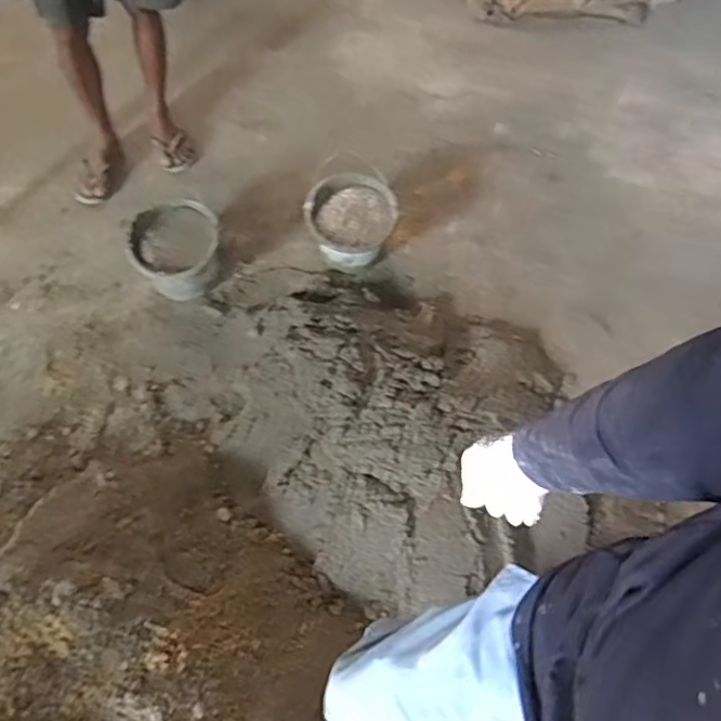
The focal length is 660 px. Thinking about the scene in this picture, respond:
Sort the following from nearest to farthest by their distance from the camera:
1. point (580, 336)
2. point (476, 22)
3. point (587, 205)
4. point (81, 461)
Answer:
point (81, 461), point (580, 336), point (587, 205), point (476, 22)

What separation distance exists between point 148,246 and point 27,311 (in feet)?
1.19

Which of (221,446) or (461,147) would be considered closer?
(221,446)

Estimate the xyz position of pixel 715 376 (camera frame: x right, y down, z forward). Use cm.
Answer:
(19.6, 0.9, 36.6)

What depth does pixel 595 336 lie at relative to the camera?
1.69 meters

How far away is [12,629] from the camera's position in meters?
1.05

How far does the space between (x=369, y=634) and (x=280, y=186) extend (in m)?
1.46

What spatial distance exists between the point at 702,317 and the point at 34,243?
71.16 inches

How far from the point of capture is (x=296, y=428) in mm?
1416

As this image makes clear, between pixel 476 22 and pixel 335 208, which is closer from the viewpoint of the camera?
pixel 335 208

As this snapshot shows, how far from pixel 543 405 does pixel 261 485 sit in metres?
0.67

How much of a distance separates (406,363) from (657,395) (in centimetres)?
106.8

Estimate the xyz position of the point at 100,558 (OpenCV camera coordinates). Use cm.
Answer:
(-46.6, 35.4, 118.7)

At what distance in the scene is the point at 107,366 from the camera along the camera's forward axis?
161.5cm

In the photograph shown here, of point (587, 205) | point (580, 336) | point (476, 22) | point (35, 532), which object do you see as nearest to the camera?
point (35, 532)

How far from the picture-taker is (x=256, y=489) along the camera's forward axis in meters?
1.40

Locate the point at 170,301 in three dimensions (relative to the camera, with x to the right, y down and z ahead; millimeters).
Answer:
(-493, -153, 1721)

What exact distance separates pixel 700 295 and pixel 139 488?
4.929 feet

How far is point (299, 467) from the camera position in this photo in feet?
4.50

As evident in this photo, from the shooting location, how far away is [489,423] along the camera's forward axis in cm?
144.9

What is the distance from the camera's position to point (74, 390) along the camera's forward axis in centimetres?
158.3

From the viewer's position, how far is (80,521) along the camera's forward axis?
1.24 metres
